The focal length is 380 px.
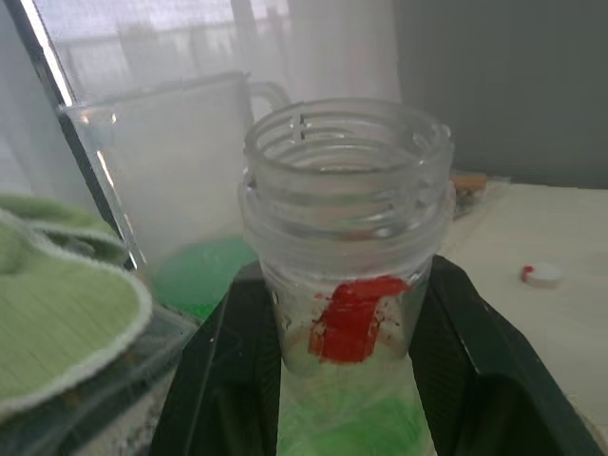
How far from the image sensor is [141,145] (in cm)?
33.0

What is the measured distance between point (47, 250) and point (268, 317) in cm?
28.9

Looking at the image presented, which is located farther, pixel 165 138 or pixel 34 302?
pixel 165 138

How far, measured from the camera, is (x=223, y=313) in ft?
0.222

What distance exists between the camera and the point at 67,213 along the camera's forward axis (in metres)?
0.376

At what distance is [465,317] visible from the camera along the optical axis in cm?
6.3

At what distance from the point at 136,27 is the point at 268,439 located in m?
0.623

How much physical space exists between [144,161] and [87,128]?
0.193 ft

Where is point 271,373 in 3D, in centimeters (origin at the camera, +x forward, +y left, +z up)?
(6.7, 0.6, -2.6)

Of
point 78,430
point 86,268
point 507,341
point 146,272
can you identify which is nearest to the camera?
point 507,341

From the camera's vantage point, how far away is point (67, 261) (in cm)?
28.0

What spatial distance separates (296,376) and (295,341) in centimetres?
1.0

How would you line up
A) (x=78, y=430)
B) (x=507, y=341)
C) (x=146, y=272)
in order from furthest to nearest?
(x=146, y=272), (x=78, y=430), (x=507, y=341)

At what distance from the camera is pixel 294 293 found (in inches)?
2.63

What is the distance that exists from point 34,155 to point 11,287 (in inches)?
12.55

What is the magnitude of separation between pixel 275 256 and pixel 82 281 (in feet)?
0.809

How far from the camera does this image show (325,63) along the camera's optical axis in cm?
79.3

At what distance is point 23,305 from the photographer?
0.755ft

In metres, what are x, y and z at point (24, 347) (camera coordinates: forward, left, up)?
(0.219, 0.166, -0.070)

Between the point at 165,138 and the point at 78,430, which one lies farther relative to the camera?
the point at 165,138

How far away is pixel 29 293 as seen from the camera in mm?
235

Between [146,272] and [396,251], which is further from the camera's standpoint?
[146,272]

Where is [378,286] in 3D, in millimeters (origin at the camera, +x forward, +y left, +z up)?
(63, -12, -10)
